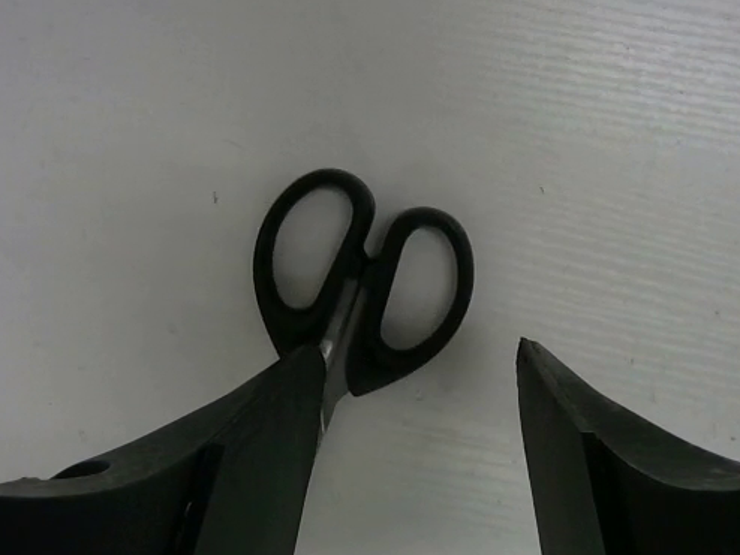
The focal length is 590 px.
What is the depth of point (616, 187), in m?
0.174
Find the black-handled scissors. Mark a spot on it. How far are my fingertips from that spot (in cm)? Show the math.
Where the fingertips would meet: pixel (419, 356), depth ≈ 14.9 cm
Black-handled scissors: pixel (342, 319), depth ≈ 18.0 cm
Ahead = object depth − fingertip depth = 18.0 − 14.9 = 3.1 cm
Right of the fingertips ≈ -2.4 cm
Down from the fingertips ≈ -0.7 cm
Total distance = √(ahead² + right² + down²) = √(3.1² + (-2.4)² + (-0.7)²) = 4.0 cm
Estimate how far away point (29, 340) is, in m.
0.190
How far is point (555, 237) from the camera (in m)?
0.177
